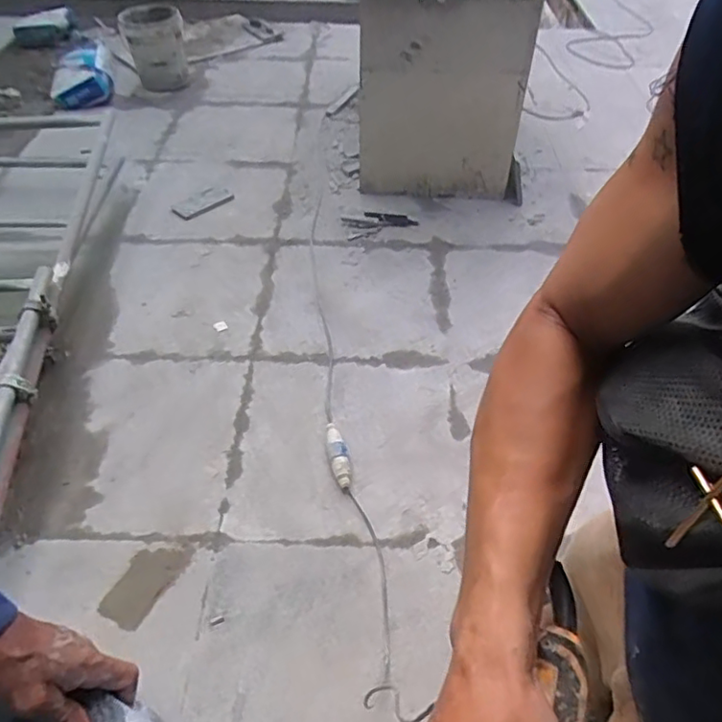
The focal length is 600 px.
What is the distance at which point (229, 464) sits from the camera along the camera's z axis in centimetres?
155.4

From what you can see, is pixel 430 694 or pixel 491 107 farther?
pixel 491 107

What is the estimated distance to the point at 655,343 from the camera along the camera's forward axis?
0.35 metres

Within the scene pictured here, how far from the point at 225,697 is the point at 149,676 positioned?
0.517 ft

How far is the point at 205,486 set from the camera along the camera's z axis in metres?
1.51

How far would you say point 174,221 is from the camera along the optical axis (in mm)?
2204

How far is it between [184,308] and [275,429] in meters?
0.57

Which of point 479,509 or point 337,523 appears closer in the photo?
point 479,509

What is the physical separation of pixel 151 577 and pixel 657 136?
134.1 cm

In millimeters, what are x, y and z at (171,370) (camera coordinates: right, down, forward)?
(-551, 28, 1763)

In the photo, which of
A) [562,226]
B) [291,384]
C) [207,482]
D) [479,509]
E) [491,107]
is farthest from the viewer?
[562,226]

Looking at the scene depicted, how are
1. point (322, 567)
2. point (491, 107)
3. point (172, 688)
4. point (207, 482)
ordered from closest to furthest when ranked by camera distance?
1. point (172, 688)
2. point (322, 567)
3. point (207, 482)
4. point (491, 107)

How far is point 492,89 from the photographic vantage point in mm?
1893

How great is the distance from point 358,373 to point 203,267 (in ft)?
2.26

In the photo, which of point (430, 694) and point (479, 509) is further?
point (430, 694)

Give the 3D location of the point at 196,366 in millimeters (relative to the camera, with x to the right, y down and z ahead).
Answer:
(-479, 17, 1761)

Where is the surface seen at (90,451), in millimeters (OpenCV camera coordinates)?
(-702, 235, 1578)

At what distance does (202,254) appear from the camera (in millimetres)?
2096

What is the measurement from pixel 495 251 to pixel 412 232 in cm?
29.7

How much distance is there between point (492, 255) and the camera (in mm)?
2050

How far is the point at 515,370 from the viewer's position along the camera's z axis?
1.251ft

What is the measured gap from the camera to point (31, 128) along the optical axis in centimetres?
237.9

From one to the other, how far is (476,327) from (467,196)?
663mm
